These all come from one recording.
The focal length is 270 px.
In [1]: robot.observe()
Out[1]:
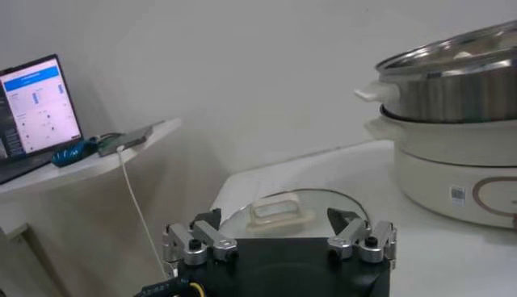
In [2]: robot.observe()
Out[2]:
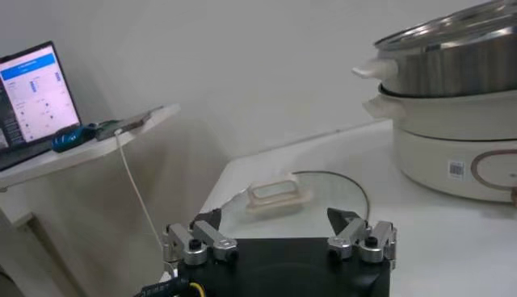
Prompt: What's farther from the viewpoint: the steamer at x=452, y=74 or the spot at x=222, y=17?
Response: the spot at x=222, y=17

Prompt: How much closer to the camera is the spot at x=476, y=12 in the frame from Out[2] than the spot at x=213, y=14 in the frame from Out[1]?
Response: 22.1 centimeters

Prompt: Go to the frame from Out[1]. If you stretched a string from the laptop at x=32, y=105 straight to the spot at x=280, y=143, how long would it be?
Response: 68.0 centimeters

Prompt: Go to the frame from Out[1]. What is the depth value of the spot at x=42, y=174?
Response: 47.3 centimeters

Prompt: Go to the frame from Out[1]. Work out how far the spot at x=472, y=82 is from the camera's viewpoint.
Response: 27.8 centimeters

